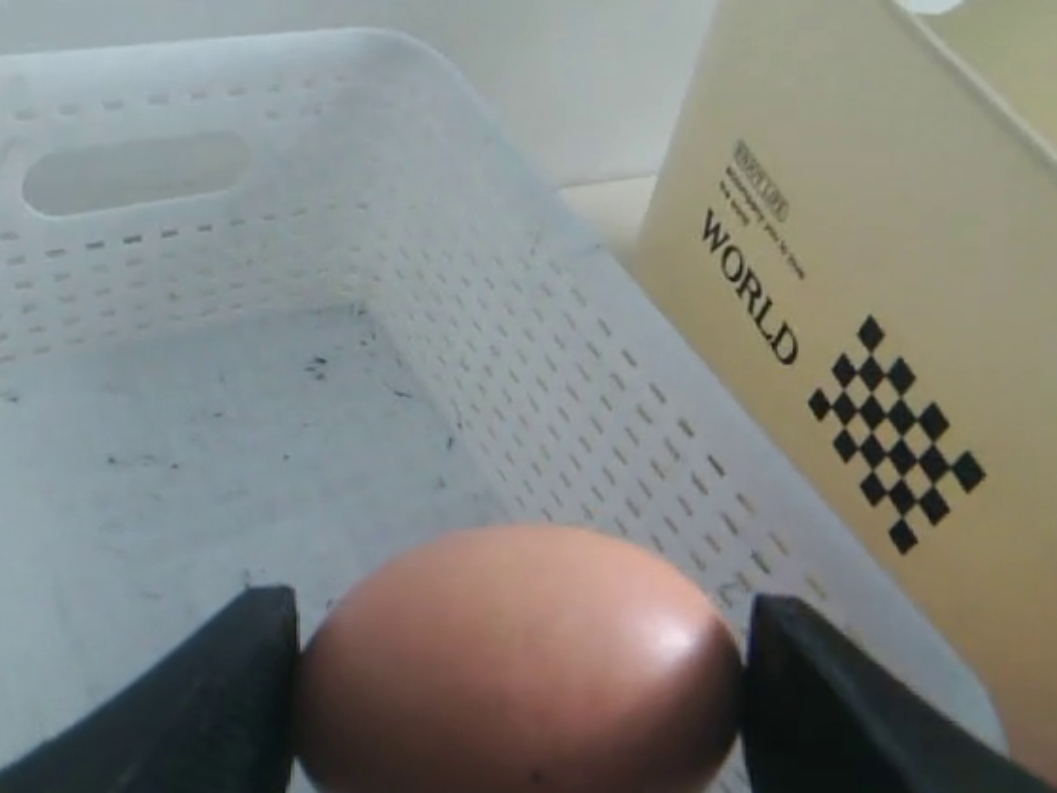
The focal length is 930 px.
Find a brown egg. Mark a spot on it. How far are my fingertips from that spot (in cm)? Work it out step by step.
Where the fingertips would meet: at (536, 658), depth ≈ 12.0 cm
Brown egg: at (520, 693), depth ≈ 9.4 cm
Ahead = object depth - fingertip depth = 9.4 - 12.0 = -2.6 cm
Right of the fingertips ≈ -0.2 cm
Down from the fingertips ≈ -0.3 cm
Distance = √(ahead² + right² + down²) = √((-2.6)² + (-0.2)² + (-0.3)²) = 2.6 cm
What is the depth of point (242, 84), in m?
0.225
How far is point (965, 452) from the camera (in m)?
0.191
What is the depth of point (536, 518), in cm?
24.7
